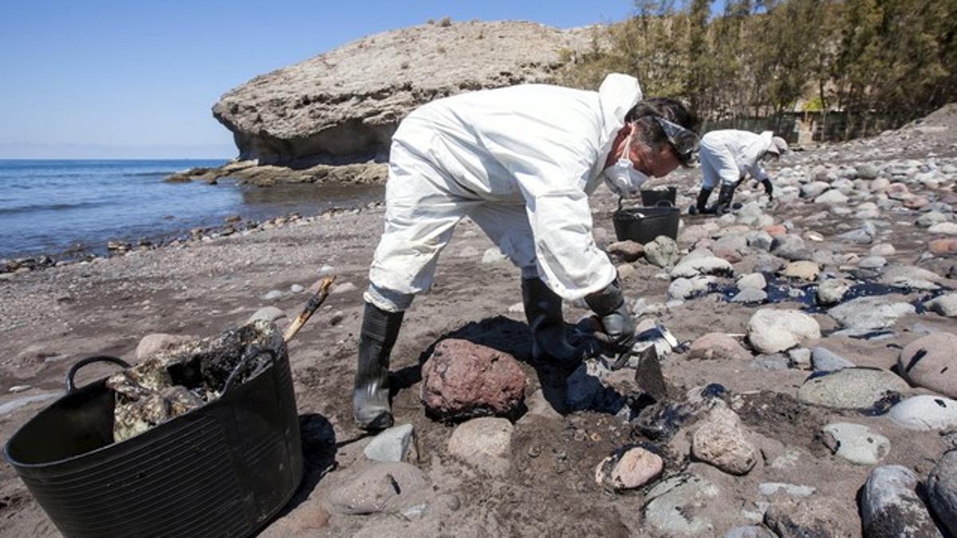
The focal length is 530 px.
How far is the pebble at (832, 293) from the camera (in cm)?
326.6
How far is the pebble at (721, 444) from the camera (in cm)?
186.7
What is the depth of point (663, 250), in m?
4.625
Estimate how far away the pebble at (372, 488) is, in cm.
197.4
